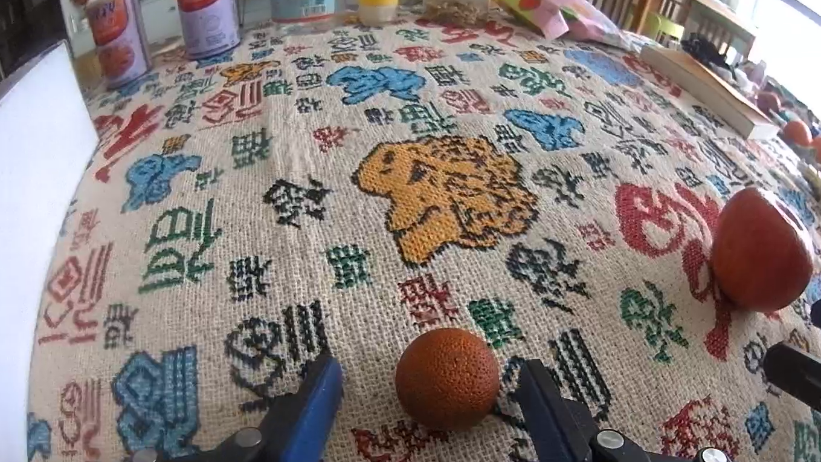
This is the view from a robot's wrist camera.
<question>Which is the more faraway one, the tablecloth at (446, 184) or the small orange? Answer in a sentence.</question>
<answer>The tablecloth, it's more distant.</answer>
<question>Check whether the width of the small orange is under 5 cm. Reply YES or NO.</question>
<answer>YES</answer>
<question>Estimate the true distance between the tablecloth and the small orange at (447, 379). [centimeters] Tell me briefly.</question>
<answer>About 11.3 cm.</answer>
